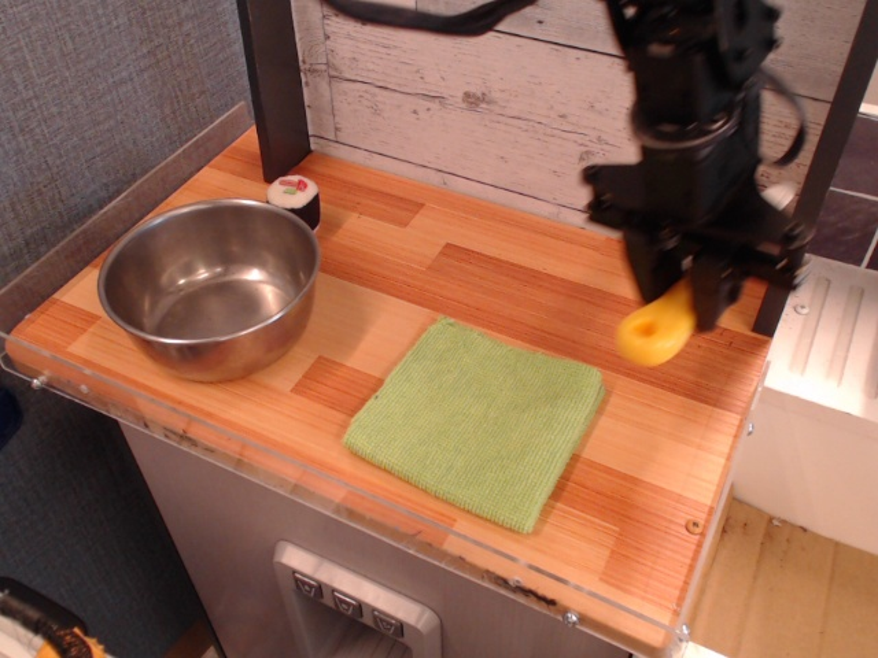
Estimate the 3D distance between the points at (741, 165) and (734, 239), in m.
0.03
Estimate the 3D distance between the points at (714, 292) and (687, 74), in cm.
10.4
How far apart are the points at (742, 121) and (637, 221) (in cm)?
6.3
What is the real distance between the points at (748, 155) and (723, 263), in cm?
4.6
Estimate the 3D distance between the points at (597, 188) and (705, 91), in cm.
9.2
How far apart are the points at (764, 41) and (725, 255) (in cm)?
8.5
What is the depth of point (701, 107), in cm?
29.8
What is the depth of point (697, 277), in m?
0.36
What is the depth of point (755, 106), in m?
0.33
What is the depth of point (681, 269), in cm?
40.3
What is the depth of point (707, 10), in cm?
26.8
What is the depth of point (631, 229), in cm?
36.8
